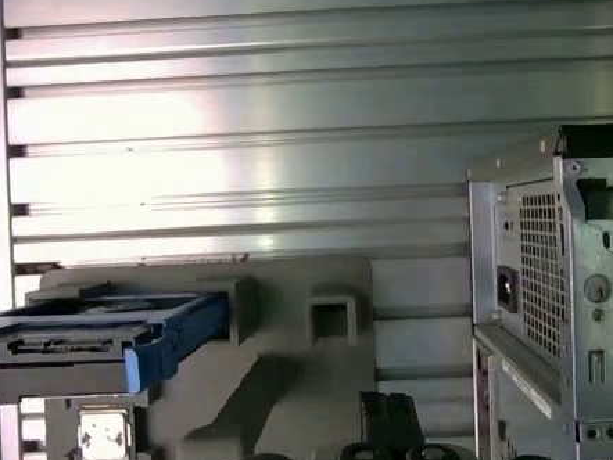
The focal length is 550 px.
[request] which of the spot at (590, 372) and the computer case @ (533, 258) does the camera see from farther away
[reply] Checking the spot at (590, 372) against the computer case @ (533, 258), the farther from the camera turns out to be the computer case @ (533, 258).
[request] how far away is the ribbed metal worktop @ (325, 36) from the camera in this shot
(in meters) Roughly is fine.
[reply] Along the camera's viewing axis, the ribbed metal worktop @ (325, 36) is 0.36 meters out.
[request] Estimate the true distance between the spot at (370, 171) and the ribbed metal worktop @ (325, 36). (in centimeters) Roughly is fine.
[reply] The 3D distance between the spot at (370, 171) and the ribbed metal worktop @ (325, 36) comes to 9 centimeters.
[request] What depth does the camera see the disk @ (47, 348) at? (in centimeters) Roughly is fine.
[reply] The disk @ (47, 348) has a depth from the camera of 22 centimeters.
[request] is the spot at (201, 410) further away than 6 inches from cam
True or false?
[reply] true
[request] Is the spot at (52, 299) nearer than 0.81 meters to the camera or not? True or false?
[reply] true
